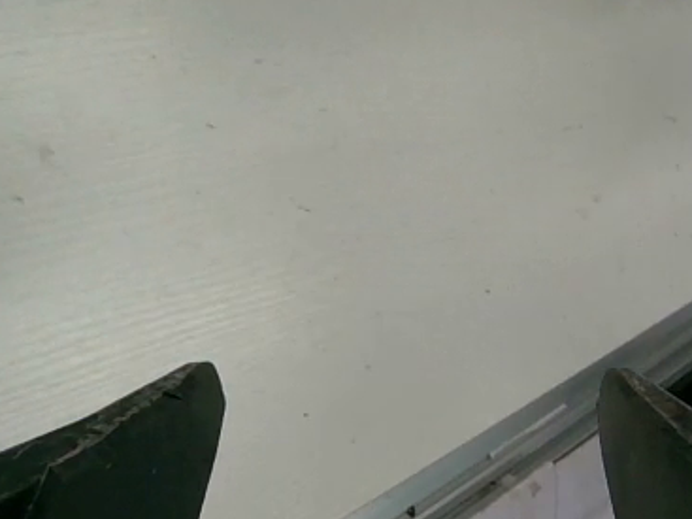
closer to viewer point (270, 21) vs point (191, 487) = Point (191, 487).
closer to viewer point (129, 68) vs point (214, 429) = Point (214, 429).
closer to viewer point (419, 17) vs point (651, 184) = Point (419, 17).
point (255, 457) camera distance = 34.2 cm.
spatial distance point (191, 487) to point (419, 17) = 30.6 cm.
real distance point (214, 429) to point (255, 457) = 20.0 cm.
